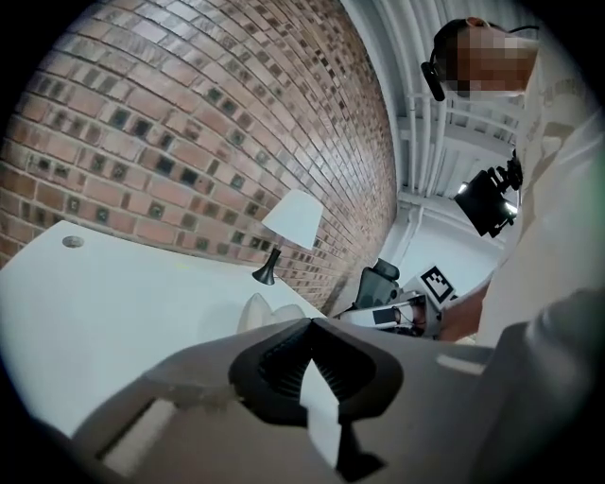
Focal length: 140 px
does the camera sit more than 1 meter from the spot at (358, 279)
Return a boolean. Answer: true
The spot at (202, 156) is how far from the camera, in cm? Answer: 31.8 centimeters
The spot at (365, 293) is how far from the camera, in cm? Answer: 135.7 centimeters
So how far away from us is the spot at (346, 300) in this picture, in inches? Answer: 83.5 inches
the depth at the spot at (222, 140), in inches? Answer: 13.2 inches
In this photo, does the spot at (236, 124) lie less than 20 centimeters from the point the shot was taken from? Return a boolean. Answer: false
